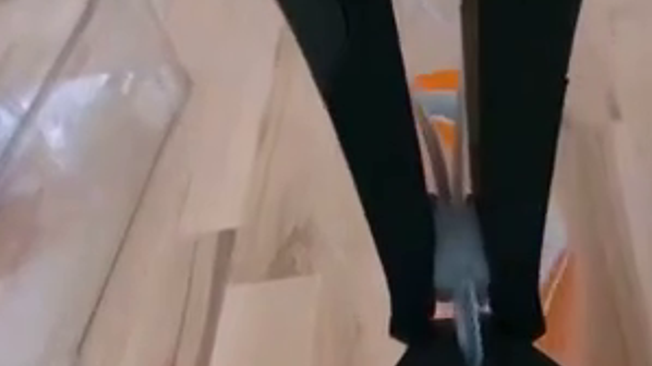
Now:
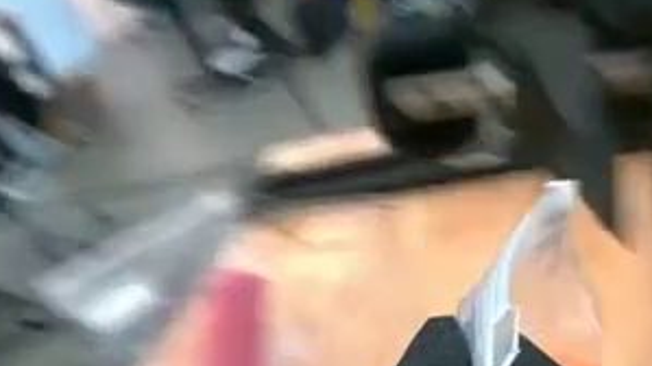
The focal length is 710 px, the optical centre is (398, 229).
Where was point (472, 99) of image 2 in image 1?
out of view
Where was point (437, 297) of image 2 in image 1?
[192, 40]
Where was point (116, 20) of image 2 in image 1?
out of view
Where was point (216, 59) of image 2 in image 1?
out of view
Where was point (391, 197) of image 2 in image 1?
out of view
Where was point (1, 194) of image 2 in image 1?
out of view
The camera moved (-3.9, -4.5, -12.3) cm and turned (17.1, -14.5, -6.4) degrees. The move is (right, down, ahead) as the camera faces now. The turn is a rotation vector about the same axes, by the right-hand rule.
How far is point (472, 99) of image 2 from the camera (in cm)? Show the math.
In image 1: out of view, so can't triangulate
Estimated depth ≈ 26.3 cm
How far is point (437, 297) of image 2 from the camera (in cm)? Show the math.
In image 1: (192, 40)
Lens distortion: small
Corrected for the turn = (192, 40) rotated by (-17.1, 14.5, 6.4) degrees = (391, 249)
Disparity in y = 249 - 297 = -48 px
Pixels from centre = 249 - 229 = 20 px
Depth = (focal length * move down - pixels from centre * move ahead) / disparity = (710 * (-4.5) - 20 * (-12.3)) / (-48) = (-3195 - (-246)) / (-48) = -2949 / (-48) = 61.4 cm
